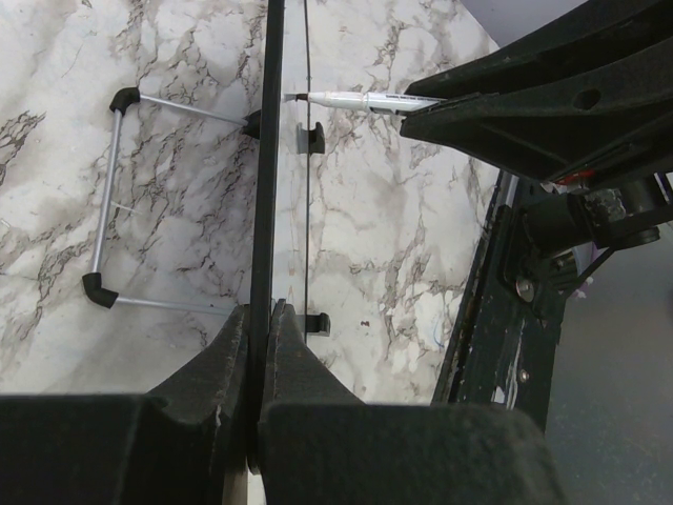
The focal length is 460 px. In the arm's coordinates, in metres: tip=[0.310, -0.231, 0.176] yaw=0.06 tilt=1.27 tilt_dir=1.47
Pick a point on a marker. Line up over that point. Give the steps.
Marker: pixel (367, 102)
Spot straight below the gripper: (147, 369)
Offset right in the image ≈ 0.059 m
Offset up in the image ≈ 0.115 m
Image right, in the arm's axes = (cos(yaw), sin(yaw)) = (cos(0.06), sin(0.06)) = (0.998, 0.060)
Image up, in the arm's axes = (-sin(yaw), cos(yaw)) = (-0.060, 0.998)
Move = offset right × image right + offset up × image up = 0.059 × (0.998, 0.060) + 0.115 × (-0.060, 0.998) = (0.052, 0.118) m
Goal = tip + move = (0.310, -0.231) + (0.052, 0.118) = (0.362, -0.113) m
Length of the move = √(0.052² + 0.118²) = 0.129 m
Lined up before the move (within 0.02 m)? 0.129 ≥ 0.02, so no
